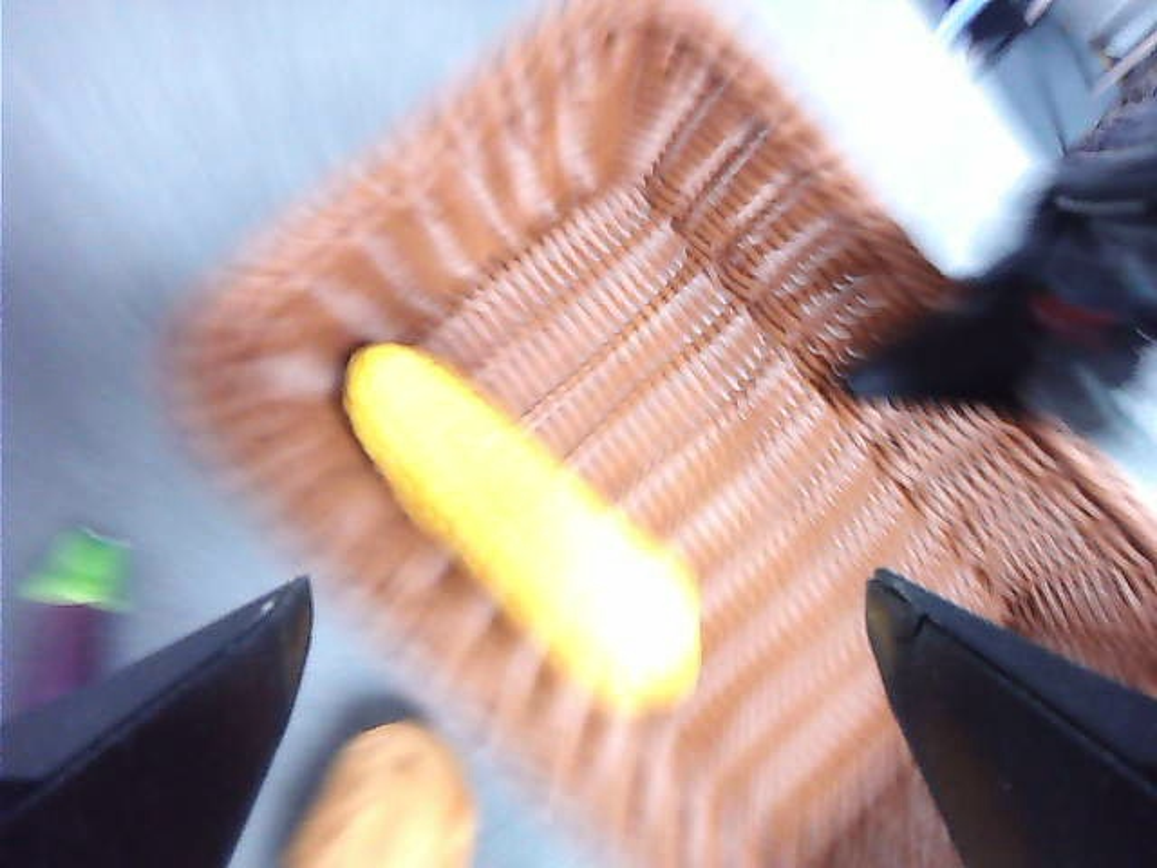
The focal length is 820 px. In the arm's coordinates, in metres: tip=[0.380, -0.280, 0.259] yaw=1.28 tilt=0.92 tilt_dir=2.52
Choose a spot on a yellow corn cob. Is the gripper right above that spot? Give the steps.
Yellow corn cob: at (526, 525)
Where the gripper would land: (377, 751)
Offset right in the picture ~ 0.032 m
Offset up in the picture ~ 0.068 m
Picture right, in the arm's axes = (cos(yaw), sin(yaw)) = (cos(1.28), sin(1.28)) = (0.287, 0.958)
Picture up, in the arm's axes = (-sin(yaw), cos(yaw)) = (-0.958, 0.287)
Move = offset right * picture right + offset up * picture up = 0.032 * (0.287, 0.958) + 0.068 * (-0.958, 0.287) = (-0.056, 0.050) m
New position = tip + move = (0.380, -0.280) + (-0.056, 0.050) = (0.324, -0.230) m
Distance to move = sqrt((-0.056)**2 + 0.050**2) = 0.075 m
Lined up (within 0.02 m)? 0.075 >= 0.02, so no
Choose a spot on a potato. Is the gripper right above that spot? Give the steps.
Potato: at (389, 796)
Where the gripper would land: (377, 751)
Offset right in the picture ~ 0.004 m
Offset up in the picture ~ -0.014 m
Picture right, in the arm's axes = (cos(yaw), sin(yaw)) = (cos(1.28), sin(1.28)) = (0.287, 0.958)
Picture up, in the arm's axes = (-sin(yaw), cos(yaw)) = (-0.958, 0.287)
Move = offset right * picture right + offset up * picture up = 0.004 * (0.287, 0.958) + (-0.014) * (-0.958, 0.287) = (0.015, 0.000) m
New position = tip + move = (0.380, -0.280) + (0.015, 0.000) = (0.395, -0.280) m
Distance to move = sqrt(0.015**2 + 0.000**2) = 0.015 m
Lined up (within 0.02 m)? 0.015 < 0.02, so yes
